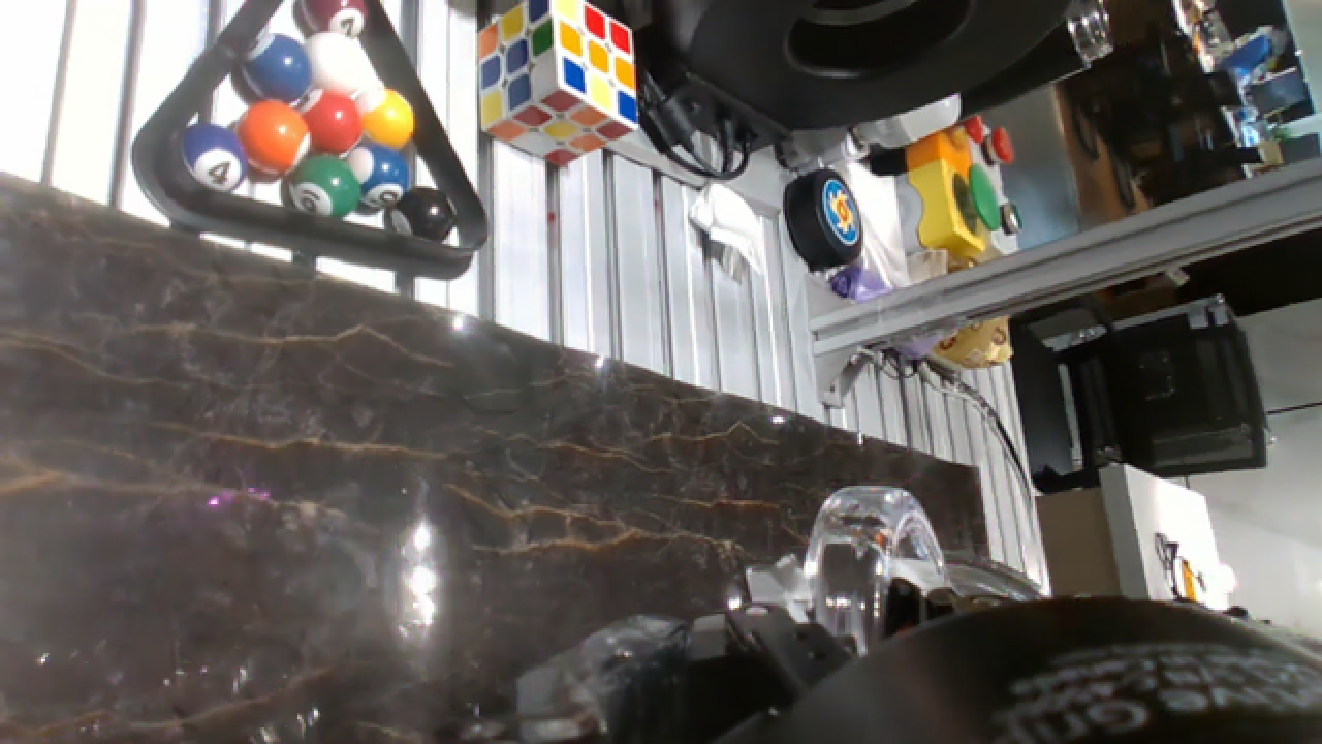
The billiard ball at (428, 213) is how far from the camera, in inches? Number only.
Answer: 15
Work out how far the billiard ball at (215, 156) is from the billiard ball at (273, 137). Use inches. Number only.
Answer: 1
